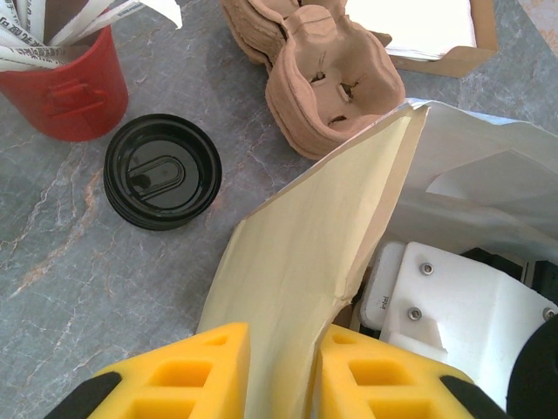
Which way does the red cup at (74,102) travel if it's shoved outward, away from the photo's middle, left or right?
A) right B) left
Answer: B
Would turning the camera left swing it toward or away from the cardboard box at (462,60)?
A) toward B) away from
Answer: B
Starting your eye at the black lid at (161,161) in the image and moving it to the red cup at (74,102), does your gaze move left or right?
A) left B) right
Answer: A
